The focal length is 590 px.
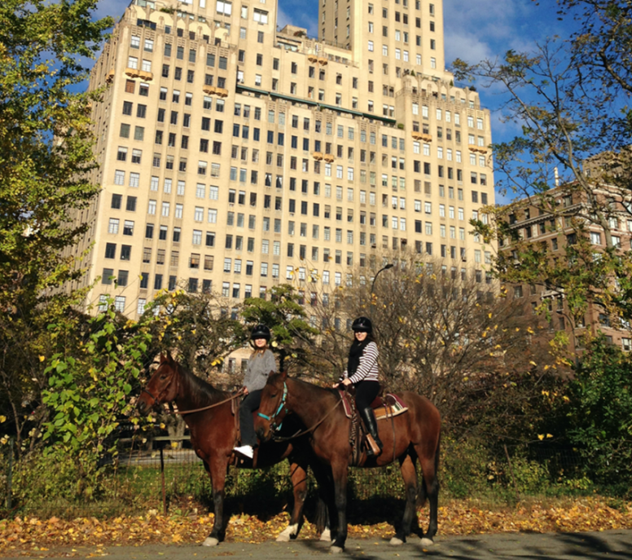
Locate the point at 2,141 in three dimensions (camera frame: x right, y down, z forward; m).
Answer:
(-9.09, -4.02, 17.12)

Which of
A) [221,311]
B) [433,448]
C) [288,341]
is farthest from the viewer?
[221,311]

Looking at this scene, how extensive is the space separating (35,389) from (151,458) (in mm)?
10124

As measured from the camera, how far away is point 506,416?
71.9 ft

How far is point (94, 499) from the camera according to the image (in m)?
11.9

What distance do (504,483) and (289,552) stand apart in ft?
30.9

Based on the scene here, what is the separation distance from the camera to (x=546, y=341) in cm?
4258

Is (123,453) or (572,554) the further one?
(123,453)

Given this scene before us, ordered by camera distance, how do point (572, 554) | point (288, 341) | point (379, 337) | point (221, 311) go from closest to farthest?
1. point (572, 554)
2. point (379, 337)
3. point (288, 341)
4. point (221, 311)

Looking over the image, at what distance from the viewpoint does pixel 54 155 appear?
65.8 feet

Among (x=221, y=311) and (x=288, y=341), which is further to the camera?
(x=221, y=311)

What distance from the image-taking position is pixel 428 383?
2360 centimetres

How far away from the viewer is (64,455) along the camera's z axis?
12083mm

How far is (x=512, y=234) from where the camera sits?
21361 mm

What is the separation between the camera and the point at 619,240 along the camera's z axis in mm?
77260

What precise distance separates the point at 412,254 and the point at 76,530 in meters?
44.2

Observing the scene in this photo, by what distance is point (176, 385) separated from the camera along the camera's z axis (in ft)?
36.1

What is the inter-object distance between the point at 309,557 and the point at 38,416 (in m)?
12.3

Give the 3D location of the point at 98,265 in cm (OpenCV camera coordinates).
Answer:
(-2825, -190, 7636)

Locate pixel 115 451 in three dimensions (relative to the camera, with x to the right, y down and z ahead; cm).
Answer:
(-420, 358, 1233)

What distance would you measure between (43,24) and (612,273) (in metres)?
19.3

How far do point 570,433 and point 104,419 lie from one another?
42.8 feet

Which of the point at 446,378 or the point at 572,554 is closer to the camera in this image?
the point at 572,554
